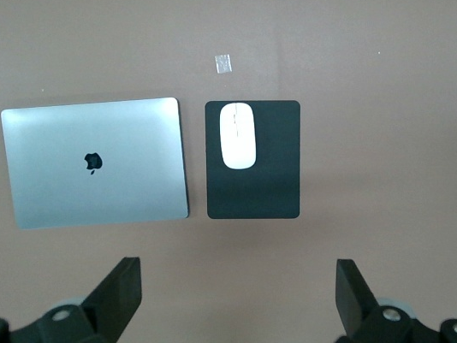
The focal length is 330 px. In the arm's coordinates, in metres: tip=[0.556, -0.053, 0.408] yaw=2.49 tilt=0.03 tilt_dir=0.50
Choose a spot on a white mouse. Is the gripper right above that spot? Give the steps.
White mouse: at (237, 137)
Spot straight below the gripper: (257, 149)
Offset right in the image ≈ -0.033 m
Offset up in the image ≈ 0.024 m
Image right, in the arm's axes = (cos(yaw), sin(yaw)) = (cos(2.49), sin(2.49)) = (-0.795, 0.606)
Image up, in the arm's axes = (-sin(yaw), cos(yaw)) = (-0.606, -0.795)
Move = offset right × image right + offset up × image up = -0.033 × (-0.795, 0.606) + 0.024 × (-0.606, -0.795) = (0.012, -0.039) m
Target = tip + move = (0.556, -0.053) + (0.012, -0.039) = (0.568, -0.092) m
Length of the move = √(0.012² + (-0.039)²) = 0.041 m
Lined up (within 0.02 m)? 0.041 ≥ 0.02, so no
